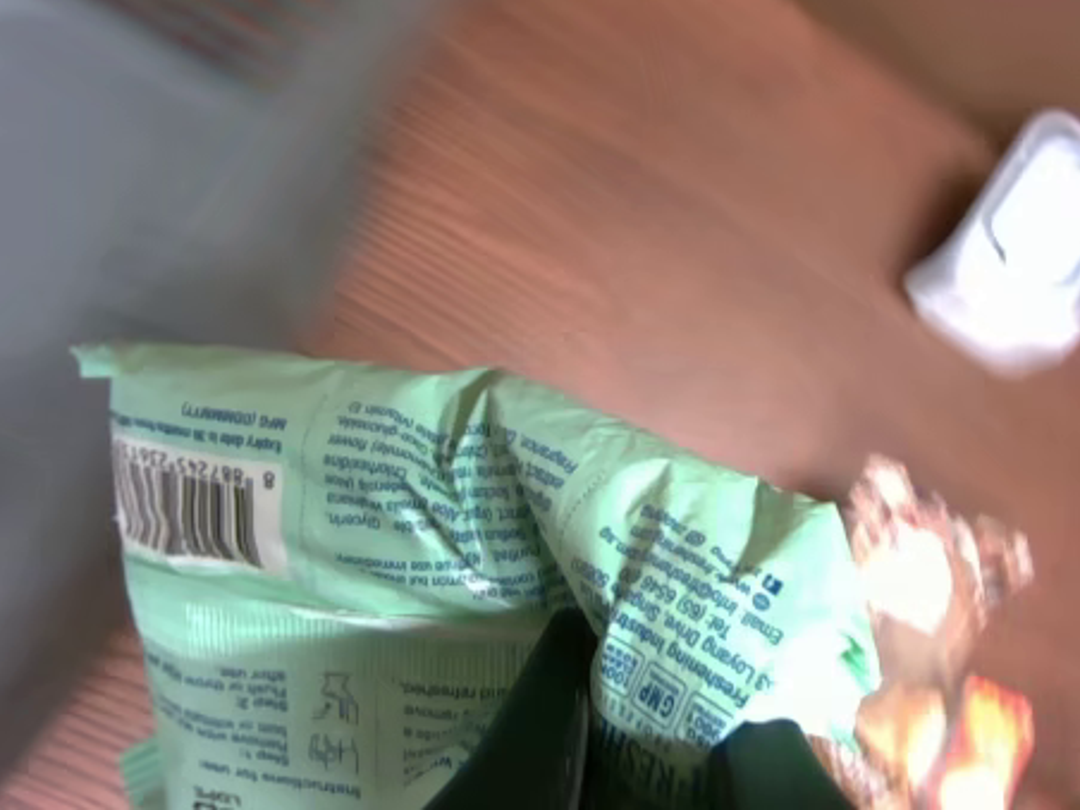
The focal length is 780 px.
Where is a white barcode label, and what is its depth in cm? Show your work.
Position in the image: (197, 500)
Endpoints: (189, 556), (207, 455)
Size in the image = sqrt((207 - 189)^2 + (556 - 455)^2) = 103 px
Actual size ≈ 1.4 cm
Distance from the camera = focal length * actual size / size in the image = 780 * 1.4 / 103 = 10.6 cm
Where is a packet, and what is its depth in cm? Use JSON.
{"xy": [371, 512], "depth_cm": 9.7}
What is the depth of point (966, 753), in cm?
45.8
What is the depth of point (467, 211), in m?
0.455
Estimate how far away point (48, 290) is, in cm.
36.6
